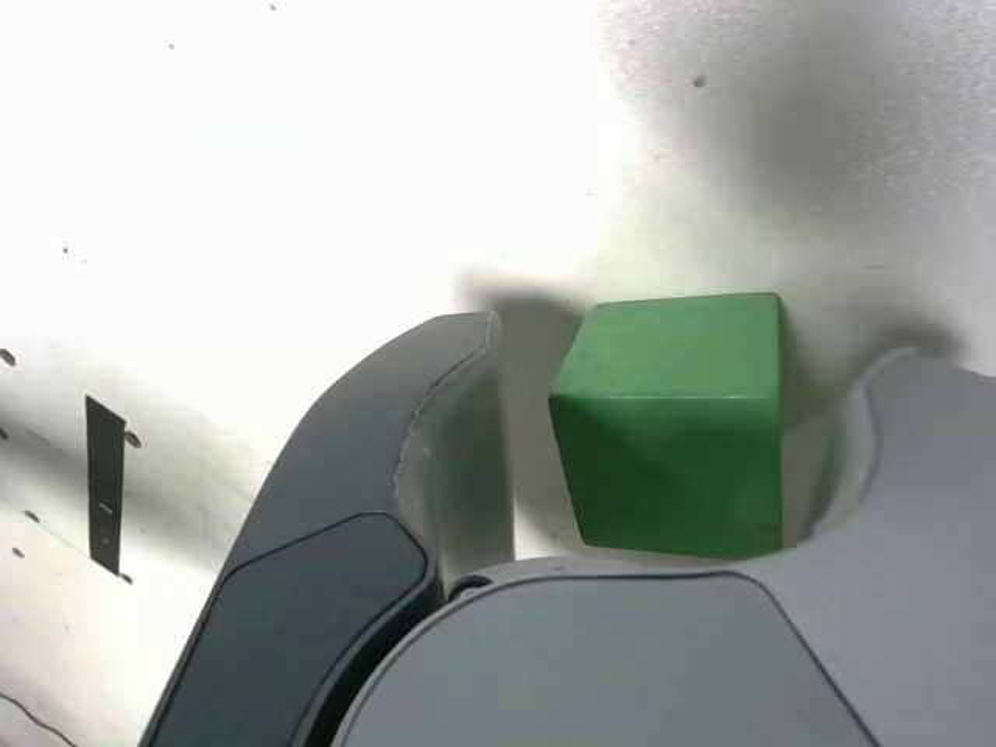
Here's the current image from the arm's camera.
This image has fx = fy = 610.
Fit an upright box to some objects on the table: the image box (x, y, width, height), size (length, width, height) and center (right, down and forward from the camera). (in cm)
green cube: [549, 294, 232, 265], [4.0, 3.9, 3.8], [3.8, 0.9, 13.0] cm

